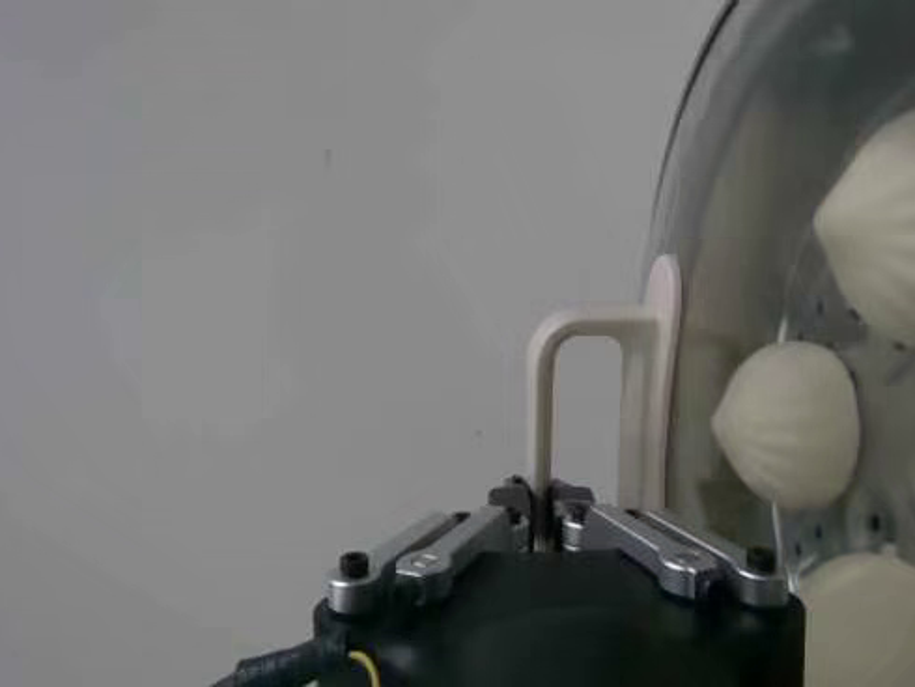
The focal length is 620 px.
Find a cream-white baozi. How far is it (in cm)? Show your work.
Location: (785, 419)
Edges: (776, 343), (795, 508)
Size in pixels = sqrt((795 - 776)^2 + (508 - 343)^2) = 166 px
Physical size ≈ 7.7 cm
Depth = focal length * physical size / size in pixels = 620 * 7.7 / 166 = 28.8 cm
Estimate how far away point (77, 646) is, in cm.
56.5
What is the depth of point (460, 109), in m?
0.51
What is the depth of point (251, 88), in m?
0.51
